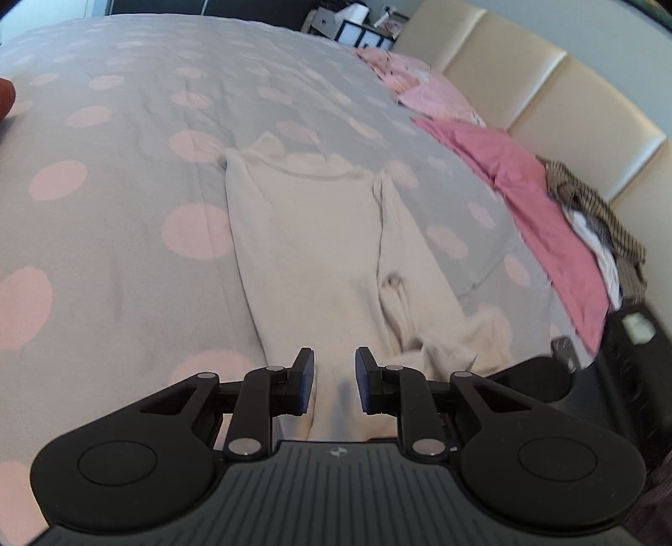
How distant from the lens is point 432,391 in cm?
9.1

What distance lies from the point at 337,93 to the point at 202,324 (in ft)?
2.19

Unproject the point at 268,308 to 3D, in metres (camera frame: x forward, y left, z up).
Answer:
(0.250, 0.057, -0.022)

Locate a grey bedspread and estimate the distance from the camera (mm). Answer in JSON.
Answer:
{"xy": [105, 260], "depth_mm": 206}

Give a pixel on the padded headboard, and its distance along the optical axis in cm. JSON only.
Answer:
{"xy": [546, 97], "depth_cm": 80.7}

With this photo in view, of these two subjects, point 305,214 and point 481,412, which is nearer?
point 481,412

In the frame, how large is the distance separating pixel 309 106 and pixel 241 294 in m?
0.47

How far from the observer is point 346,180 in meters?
0.42

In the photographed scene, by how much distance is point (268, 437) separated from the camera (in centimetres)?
6.4

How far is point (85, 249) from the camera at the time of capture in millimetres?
200

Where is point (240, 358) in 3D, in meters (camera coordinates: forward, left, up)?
(0.216, 0.071, -0.056)

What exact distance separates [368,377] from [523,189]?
2.498ft

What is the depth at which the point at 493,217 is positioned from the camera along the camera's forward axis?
580mm

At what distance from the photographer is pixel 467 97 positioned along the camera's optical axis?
3.614 feet

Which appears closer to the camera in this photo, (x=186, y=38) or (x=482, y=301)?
(x=482, y=301)

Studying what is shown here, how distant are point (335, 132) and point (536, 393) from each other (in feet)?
1.65

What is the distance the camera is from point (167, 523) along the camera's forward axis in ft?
0.11

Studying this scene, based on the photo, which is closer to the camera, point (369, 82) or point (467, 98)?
point (369, 82)

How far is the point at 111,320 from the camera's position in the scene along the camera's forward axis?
0.18 metres
